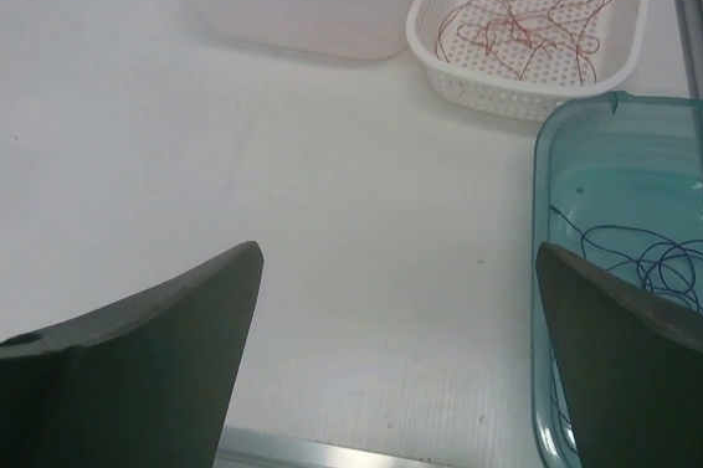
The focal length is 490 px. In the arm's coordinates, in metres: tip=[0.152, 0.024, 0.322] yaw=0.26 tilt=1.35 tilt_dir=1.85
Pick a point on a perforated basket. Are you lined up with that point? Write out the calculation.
Perforated basket: at (485, 83)
Spot straight below the gripper: (419, 377)
Offset right in the picture ≈ 0.071 m
Offset up in the picture ≈ 0.262 m
Picture right, in the arm's axes = (cos(yaw), sin(yaw)) = (cos(0.26), sin(0.26)) = (0.966, 0.257)
Picture up, in the arm's axes = (-sin(yaw), cos(yaw)) = (-0.257, 0.966)
Move = offset right · picture right + offset up · picture up = 0.071 · (0.966, 0.257) + 0.262 · (-0.257, 0.966) = (0.001, 0.271) m
New position = tip + move = (0.152, 0.024) + (0.001, 0.271) = (0.153, 0.295) m
Length of the move = √(0.001² + 0.271²) = 0.271 m
Lined up (within 0.02 m)? 0.271 ≥ 0.02, so no
